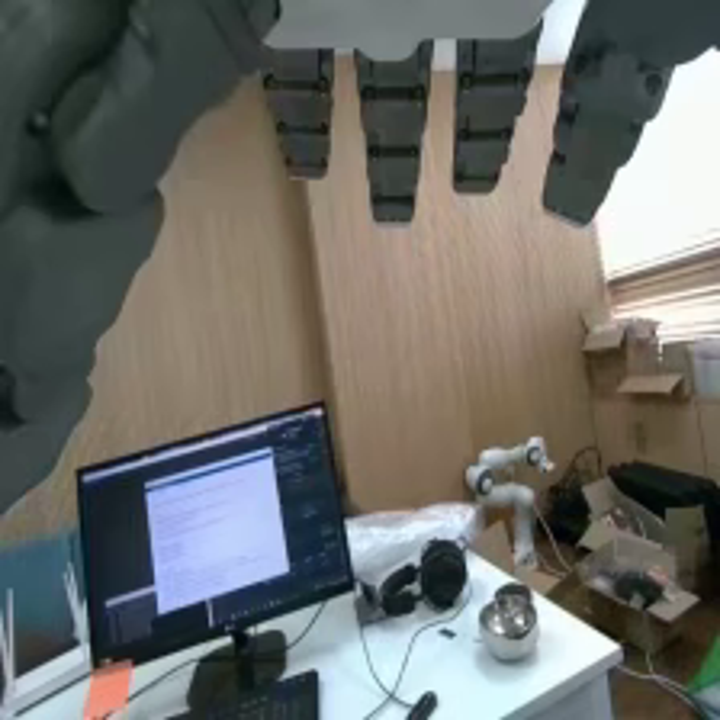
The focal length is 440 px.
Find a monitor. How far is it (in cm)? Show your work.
Location: (229, 531)
Edge pixels: (89, 571), (340, 502)
Size in pixels = sqrt((340 - 89)^2 + (571 - 502)^2) = 260 px
Actual size ≈ 52.4 cm
Distance = focal length * actual size / size in pixels = 440 * 52.4 / 260 = 88.7 cm
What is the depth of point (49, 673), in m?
1.05
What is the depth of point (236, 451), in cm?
97.3
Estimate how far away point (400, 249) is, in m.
2.73
